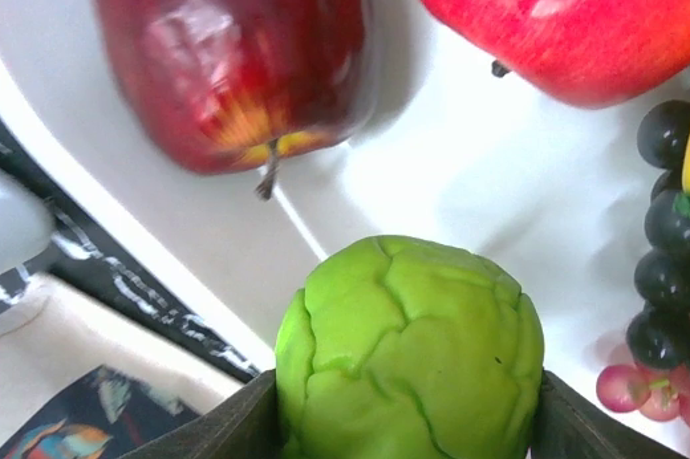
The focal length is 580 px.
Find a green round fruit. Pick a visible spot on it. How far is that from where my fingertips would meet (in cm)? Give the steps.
Where the fingertips would meet: at (409, 382), depth ≈ 14.9 cm
Green round fruit: at (409, 342), depth ≈ 11.6 cm
Forward = object depth − fingertip depth = 11.6 − 14.9 = -3.3 cm
Right of the fingertips ≈ 0.0 cm
Down from the fingertips ≈ -1.2 cm
Total distance = √(forward² + right² + down²) = √((-3.3)² + 0.0² + (-1.2)²) = 3.5 cm
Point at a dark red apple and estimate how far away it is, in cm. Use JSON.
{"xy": [244, 60], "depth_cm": 13.1}
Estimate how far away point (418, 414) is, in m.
0.113
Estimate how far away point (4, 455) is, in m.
0.241
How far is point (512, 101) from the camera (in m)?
0.182
